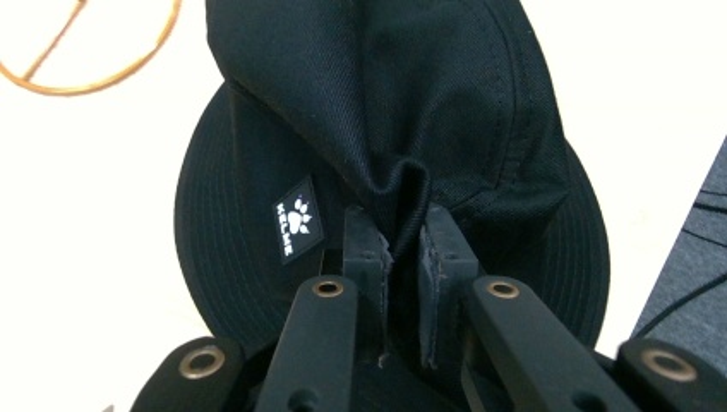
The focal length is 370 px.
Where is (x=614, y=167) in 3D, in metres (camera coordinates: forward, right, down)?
(0.240, 0.164, -0.025)

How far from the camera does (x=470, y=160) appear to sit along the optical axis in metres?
0.132

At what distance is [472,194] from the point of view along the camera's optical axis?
131mm

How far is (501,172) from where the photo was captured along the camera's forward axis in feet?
0.437

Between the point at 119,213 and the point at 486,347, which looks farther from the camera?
the point at 119,213

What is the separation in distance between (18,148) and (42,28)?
0.325 feet

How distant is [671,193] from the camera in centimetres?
23.6

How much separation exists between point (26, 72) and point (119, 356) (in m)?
0.227

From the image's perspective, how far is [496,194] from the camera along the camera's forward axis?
0.133 meters

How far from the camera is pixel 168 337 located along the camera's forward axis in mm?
241

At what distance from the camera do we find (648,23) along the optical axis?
0.845ft

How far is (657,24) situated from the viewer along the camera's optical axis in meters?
0.257

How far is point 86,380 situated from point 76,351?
0.066 feet

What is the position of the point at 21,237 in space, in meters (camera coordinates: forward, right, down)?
(0.259, -0.239, 0.022)

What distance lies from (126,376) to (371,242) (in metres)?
0.238

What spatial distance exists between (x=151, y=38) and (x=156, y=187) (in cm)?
11.9

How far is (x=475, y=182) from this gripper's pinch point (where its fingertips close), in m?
0.041

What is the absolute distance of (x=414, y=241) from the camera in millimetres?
95

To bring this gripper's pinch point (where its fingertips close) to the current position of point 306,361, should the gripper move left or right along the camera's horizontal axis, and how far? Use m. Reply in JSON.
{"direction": "left", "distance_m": 0.017}

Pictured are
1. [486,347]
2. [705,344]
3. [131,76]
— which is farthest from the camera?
[705,344]

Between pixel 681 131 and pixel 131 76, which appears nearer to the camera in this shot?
pixel 681 131

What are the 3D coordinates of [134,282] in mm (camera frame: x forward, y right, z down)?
(249, -154, 52)

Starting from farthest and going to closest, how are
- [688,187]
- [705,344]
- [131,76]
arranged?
[705,344]
[131,76]
[688,187]

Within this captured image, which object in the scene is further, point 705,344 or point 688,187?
point 705,344

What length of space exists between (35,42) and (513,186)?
1.201 feet

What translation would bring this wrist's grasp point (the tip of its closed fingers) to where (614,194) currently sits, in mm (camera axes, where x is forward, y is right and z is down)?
(125, 153, -14)

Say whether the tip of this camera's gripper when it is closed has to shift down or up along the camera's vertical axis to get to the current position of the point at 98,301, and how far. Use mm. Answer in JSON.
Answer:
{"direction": "down", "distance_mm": 58}
